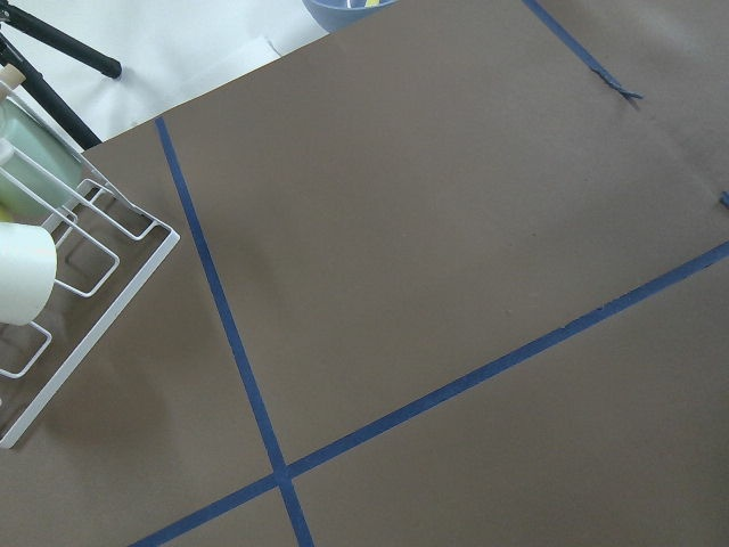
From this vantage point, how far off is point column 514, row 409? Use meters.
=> The estimated depth of point column 514, row 409 from the camera is 0.380 m.
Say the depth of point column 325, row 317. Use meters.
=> Point column 325, row 317 has a depth from the camera of 0.435 m.
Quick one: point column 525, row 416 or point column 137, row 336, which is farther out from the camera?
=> Ranking point column 137, row 336 and point column 525, row 416 by depth, the farther comes out as point column 137, row 336.
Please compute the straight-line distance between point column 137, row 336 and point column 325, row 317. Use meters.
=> distance from point column 137, row 336 to point column 325, row 317 is roughly 0.166 m
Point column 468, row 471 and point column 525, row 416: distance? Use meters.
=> Taking depth into account, point column 468, row 471 and point column 525, row 416 are 0.056 m apart.
